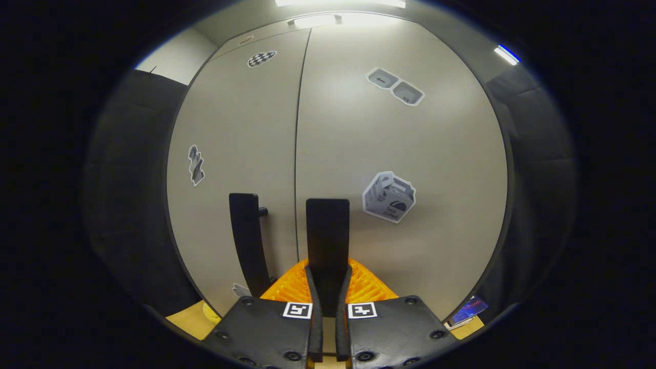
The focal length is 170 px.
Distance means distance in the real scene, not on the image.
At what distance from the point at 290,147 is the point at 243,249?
106 mm

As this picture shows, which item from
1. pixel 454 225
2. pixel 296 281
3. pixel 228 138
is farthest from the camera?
pixel 228 138

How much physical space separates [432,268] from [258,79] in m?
0.305

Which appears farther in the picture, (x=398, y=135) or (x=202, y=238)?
(x=202, y=238)

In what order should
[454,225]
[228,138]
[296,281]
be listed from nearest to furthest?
[296,281], [454,225], [228,138]

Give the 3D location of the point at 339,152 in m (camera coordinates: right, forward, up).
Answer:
(0.008, 0.132, 0.034)

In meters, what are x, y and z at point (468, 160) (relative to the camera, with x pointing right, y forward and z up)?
(0.135, 0.115, 0.031)

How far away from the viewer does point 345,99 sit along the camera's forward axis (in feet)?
0.424

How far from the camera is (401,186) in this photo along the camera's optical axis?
0.127 meters

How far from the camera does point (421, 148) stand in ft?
0.402

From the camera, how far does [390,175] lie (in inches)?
5.02

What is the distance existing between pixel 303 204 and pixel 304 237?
0.034 metres

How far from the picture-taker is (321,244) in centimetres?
10.8

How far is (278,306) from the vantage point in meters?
0.059

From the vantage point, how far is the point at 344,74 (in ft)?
0.418

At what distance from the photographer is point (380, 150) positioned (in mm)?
128

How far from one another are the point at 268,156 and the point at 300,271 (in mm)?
115

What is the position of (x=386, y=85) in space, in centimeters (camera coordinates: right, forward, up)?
(5.5, 12.3, 11.3)

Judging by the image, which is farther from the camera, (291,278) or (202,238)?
(202,238)

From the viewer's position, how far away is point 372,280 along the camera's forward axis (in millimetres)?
93

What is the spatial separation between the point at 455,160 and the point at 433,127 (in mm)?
41

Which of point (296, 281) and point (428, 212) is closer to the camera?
point (296, 281)

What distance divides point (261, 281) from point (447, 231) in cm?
17.7
